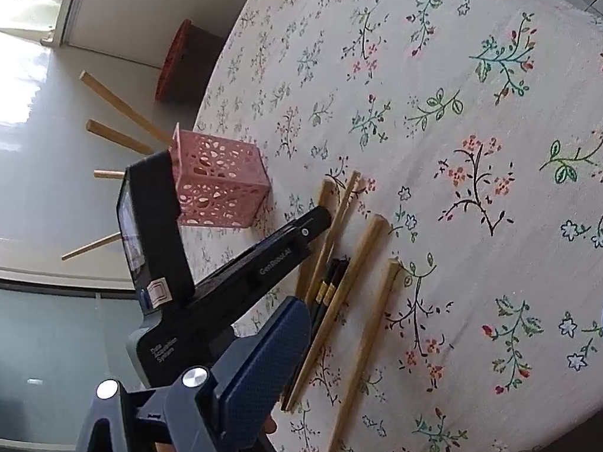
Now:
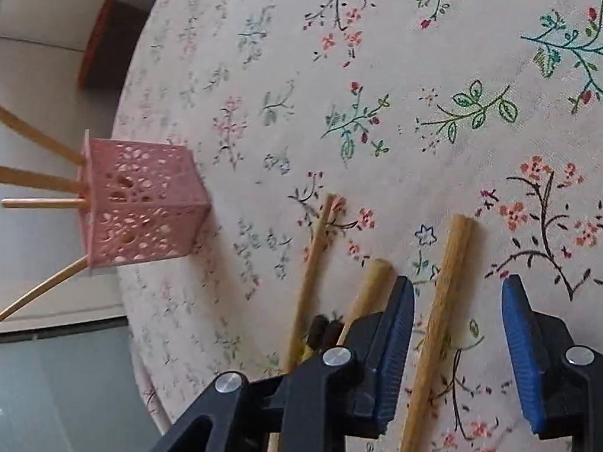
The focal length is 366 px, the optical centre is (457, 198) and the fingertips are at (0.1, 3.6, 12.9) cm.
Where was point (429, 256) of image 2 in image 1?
[405, 208]
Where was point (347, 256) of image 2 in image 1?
[357, 212]
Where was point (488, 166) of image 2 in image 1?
[444, 144]
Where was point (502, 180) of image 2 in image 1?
[451, 152]
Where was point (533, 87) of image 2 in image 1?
[473, 89]
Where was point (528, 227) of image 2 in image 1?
[465, 183]
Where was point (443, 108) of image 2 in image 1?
[420, 108]
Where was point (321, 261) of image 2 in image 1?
[343, 218]
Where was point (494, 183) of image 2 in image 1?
[446, 155]
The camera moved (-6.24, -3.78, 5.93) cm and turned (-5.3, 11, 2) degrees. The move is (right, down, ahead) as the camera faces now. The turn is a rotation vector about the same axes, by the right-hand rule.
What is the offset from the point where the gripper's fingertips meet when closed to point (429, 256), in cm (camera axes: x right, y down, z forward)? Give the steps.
Same point in image 1: (405, 208)
Lens distortion: small
With the camera's turn undone = (405, 208) rotated by (5.3, -11, -2) degrees = (330, 177)
Disparity in x = 330 - 429 = -99 px
Pixels from centre = 330 - 457 = -127 px
Depth = (focal length * move right - pixels from centre * move ahead) / disparity = (366 * (-6.24) - (-127) * 5.93) / (-99) = (-2283.84 - (-753.11)) / (-99) = -1530.73 / (-99) = 15.5 cm
Right of the camera = (x - centre x) * depth / focal length = (429 - 457) * 15.5 / 366 = -1.2 cm
Down from the camera = (y - centre y) * depth / focal length = (256 - 198) * 15.5 / 366 = 2.5 cm
Offset = (right, down, depth) - fingertips = (-1.2, 2.5, 15.5) - (0.1, 3.6, 12.9) = (-1.3, -1.1, 2.6) cm
Is that point where the fingertips would close? no
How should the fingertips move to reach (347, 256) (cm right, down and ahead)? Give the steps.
Same point in image 1: (357, 212)
Lens distortion: small
With the camera's turn undone = (357, 212) rotated by (5.3, -11, -2) degrees = (276, 183)
Disparity in y = 183 - 256 = -73 px
Pixels from centre = 183 - 198 = -15 px
Depth = (focal length * move down - pixels from centre * move ahead) / disparity = (366 * (-3.78) - (-15) * 5.93) / (-73) = (-1383.48 - (-88.95)) / (-73) = -1294.53 / (-73) = 17.7 cm
Right of the camera: about -5.5 cm
Down from the camera: about 2.9 cm
Offset = (right, down, depth) - fingertips = (-5.5, 2.9, 17.7) - (0.1, 3.6, 12.9) = (-5.6, -0.7, 4.8) cm
Is that point where the fingertips would close? no
